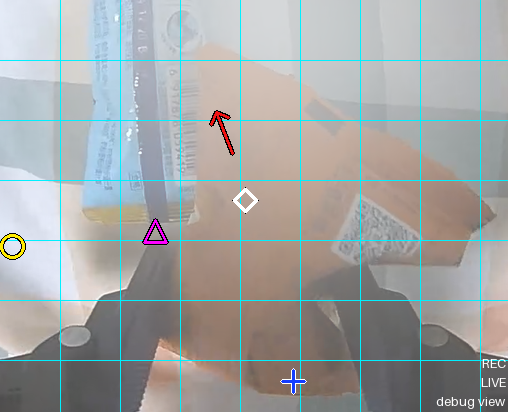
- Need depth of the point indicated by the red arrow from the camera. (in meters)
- ~0.090 m
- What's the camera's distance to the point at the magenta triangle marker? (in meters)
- ~0.116 m
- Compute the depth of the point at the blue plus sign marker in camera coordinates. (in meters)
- ~0.102 m
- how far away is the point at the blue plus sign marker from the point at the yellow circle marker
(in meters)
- ~0.090 m
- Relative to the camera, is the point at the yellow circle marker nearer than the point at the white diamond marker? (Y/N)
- N
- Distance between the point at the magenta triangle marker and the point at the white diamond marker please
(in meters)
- ~0.036 m
